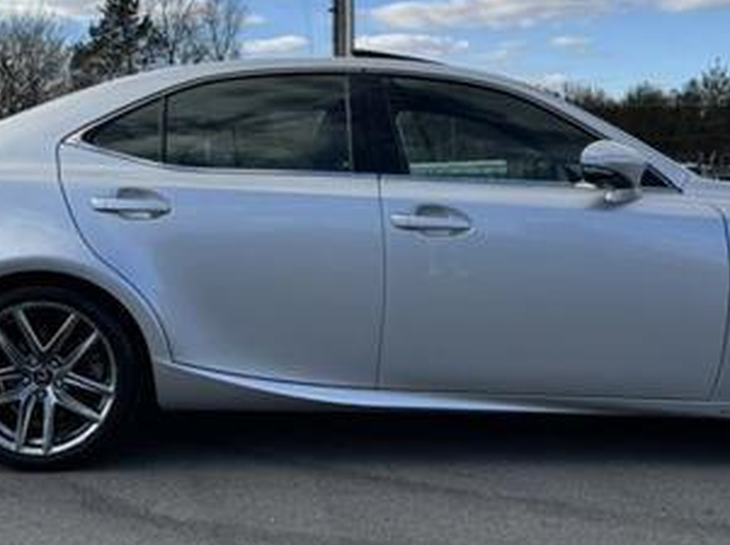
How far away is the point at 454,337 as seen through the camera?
4.62 m

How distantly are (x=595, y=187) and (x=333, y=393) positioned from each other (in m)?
1.31

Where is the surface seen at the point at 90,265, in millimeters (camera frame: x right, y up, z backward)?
(-1051, 31, -4663)

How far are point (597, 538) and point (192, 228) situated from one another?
1.91 meters

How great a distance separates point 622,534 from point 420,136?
173cm

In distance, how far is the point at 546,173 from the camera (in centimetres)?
471

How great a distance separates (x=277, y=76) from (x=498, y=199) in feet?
3.49

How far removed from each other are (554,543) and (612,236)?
122cm

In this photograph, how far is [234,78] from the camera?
492cm

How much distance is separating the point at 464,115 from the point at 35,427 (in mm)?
2106

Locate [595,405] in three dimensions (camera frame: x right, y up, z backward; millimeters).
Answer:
(906, -523, -4680)

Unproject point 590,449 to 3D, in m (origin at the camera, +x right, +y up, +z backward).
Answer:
(0.96, -0.75, -5.09)

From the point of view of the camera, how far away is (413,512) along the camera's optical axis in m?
4.32

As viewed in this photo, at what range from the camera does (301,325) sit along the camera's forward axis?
15.3 ft

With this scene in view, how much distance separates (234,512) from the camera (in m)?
4.36

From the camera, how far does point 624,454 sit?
501 cm

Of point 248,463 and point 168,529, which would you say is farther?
point 248,463

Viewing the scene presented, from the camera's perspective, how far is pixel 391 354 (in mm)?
4662

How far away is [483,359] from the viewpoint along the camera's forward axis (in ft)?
15.2
